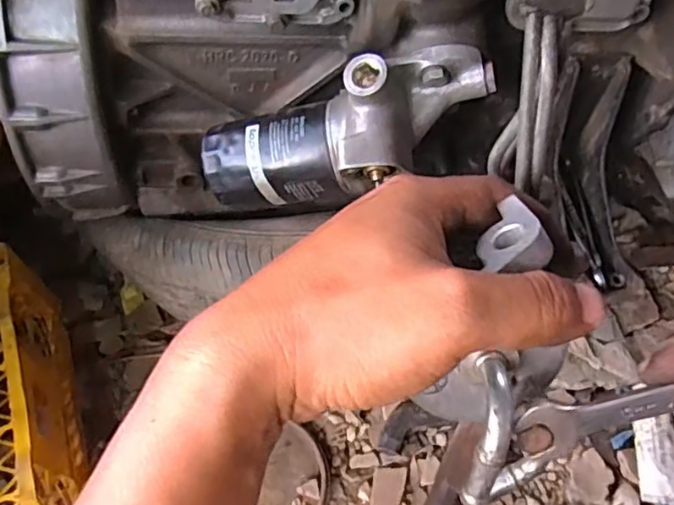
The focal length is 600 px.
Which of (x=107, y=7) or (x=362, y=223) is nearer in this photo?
(x=362, y=223)

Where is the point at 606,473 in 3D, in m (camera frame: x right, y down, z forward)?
(0.263, 0.215, 0.589)

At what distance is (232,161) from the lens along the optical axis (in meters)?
0.48

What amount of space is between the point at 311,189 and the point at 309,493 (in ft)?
0.99

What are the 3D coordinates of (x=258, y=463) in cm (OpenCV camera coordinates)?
(-2.4, 6.4, 18.6)

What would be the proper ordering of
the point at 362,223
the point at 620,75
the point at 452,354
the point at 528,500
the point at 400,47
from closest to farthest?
the point at 452,354 → the point at 362,223 → the point at 400,47 → the point at 620,75 → the point at 528,500

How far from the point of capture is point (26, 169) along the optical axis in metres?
0.51

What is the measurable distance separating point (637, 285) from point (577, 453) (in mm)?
196

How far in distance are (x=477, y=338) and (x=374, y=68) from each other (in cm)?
29.5

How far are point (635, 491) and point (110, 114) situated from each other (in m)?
0.59

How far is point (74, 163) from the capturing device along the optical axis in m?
0.52

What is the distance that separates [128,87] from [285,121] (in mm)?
144

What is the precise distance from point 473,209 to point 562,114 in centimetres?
35.6

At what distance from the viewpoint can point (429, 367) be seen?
6.81 inches

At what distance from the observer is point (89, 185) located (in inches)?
21.44

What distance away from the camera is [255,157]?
0.47m

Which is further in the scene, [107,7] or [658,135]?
[658,135]

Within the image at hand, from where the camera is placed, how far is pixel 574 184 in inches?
22.84

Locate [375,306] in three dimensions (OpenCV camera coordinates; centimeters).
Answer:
(1.1, 1.5, 17.3)

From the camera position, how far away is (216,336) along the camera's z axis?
0.572 ft

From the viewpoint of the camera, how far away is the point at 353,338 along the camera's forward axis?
6.75 inches

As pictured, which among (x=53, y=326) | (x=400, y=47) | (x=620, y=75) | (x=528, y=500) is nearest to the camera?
(x=400, y=47)

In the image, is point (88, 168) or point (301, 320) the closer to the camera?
point (301, 320)
